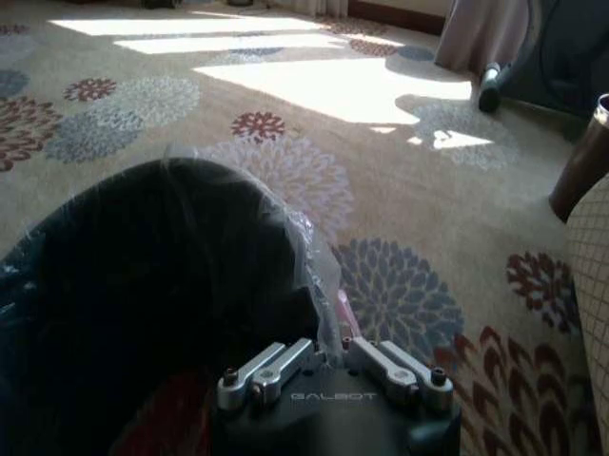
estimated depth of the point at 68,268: 20.1cm.
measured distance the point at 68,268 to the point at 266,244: 13.0cm.
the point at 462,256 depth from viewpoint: 83.6cm.
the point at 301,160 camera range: 109.6cm.
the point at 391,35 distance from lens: 215.5cm.
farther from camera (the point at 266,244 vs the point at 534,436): The point at 534,436.
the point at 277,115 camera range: 129.8cm.
